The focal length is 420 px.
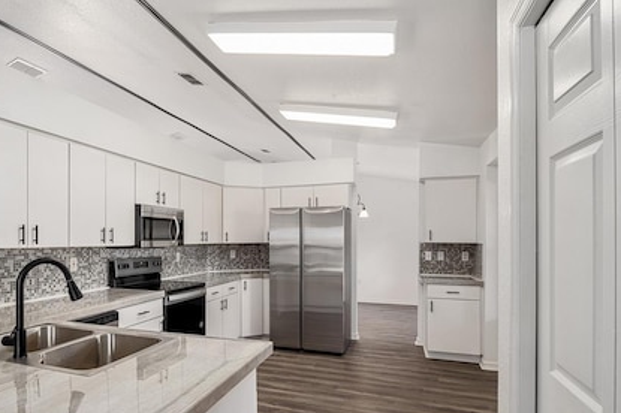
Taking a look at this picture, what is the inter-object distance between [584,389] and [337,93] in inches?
108

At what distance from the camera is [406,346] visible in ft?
18.8

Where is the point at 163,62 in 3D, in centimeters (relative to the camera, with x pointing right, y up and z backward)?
(-96, 93, -267)

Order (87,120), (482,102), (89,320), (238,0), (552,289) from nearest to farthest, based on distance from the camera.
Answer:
1. (552,289)
2. (238,0)
3. (89,320)
4. (87,120)
5. (482,102)

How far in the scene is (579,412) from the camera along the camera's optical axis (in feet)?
3.61

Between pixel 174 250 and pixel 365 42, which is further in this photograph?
pixel 174 250

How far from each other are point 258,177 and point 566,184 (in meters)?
5.00

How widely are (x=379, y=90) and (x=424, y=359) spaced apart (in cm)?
329

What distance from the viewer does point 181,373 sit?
133cm

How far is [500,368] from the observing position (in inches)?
63.3

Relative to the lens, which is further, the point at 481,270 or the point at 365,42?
the point at 481,270

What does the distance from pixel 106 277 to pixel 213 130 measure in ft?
6.07

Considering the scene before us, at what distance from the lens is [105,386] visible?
1167 millimetres

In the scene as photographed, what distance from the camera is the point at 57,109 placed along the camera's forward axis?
2896mm

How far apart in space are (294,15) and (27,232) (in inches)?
84.6

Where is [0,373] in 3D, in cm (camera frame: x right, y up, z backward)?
(-106, -57, -124)

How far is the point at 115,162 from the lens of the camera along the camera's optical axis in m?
3.55

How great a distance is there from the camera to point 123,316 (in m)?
2.95

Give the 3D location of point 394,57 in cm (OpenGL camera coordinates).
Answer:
(49, 91, -282)

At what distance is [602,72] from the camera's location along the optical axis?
3.54ft

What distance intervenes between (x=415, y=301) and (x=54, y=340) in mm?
8389

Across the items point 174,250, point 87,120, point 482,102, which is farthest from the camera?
point 174,250

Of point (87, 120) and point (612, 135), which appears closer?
point (612, 135)
